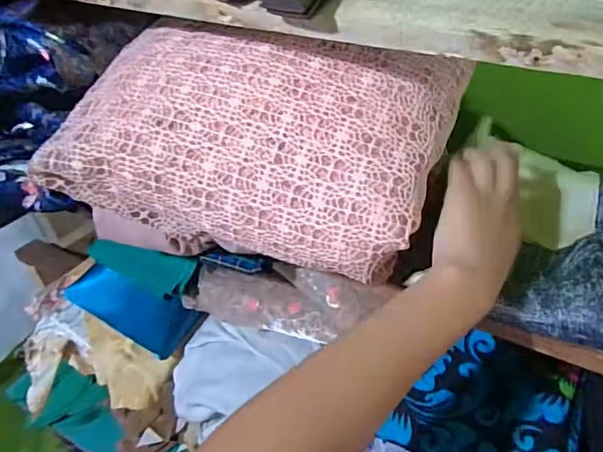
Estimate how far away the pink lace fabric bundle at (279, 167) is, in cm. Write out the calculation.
Opposite edges: (32, 156), (422, 218)
Physical size ≈ 32.8 cm
Size in pixels = √((422 - 32)² + (218 - 156)²) = 395 px
Focal length ≈ 500 px
Depth = focal length · physical size / size in pixels = 500 · 32.8 / 395 = 41.5 cm
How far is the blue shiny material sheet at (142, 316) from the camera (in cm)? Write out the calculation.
Opposite edges: (83, 274), (185, 338)
Physical size ≈ 13.9 cm
Size in pixels = √((185 - 83)² + (338 - 274)²) = 120 px
Depth = focal length · physical size / size in pixels = 500 · 13.9 / 120 = 57.9 cm
